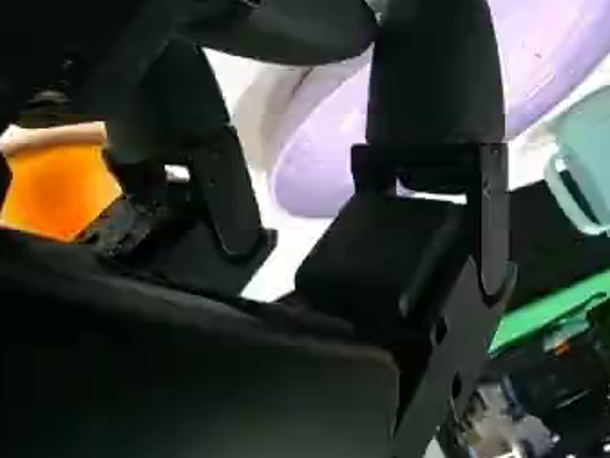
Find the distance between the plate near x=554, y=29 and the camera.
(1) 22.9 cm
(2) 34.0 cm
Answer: 2
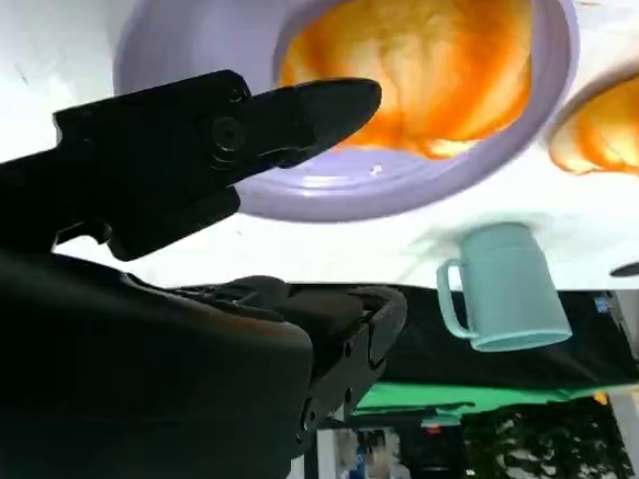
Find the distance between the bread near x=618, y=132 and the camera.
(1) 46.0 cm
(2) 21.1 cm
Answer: 2
